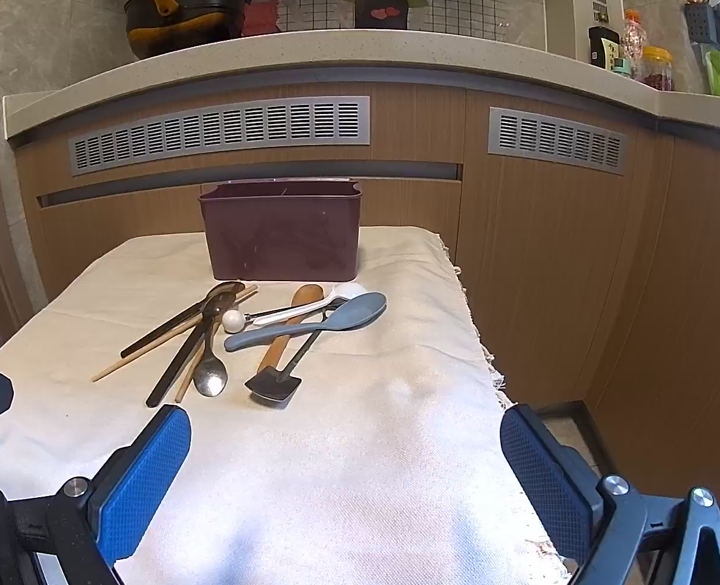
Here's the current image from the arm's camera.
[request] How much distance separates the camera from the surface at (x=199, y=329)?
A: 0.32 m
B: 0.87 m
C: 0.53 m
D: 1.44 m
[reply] A
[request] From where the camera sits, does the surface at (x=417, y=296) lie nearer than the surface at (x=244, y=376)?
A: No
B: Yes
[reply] A
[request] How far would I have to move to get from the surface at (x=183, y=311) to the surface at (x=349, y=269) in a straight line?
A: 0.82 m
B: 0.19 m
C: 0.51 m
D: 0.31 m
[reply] B
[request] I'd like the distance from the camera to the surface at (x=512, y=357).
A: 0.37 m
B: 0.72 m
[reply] B
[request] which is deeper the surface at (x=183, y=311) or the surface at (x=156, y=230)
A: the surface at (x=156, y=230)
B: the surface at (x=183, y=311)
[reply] A
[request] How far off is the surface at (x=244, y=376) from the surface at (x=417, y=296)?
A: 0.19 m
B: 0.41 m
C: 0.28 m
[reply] A
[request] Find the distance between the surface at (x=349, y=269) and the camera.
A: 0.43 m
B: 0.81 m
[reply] A
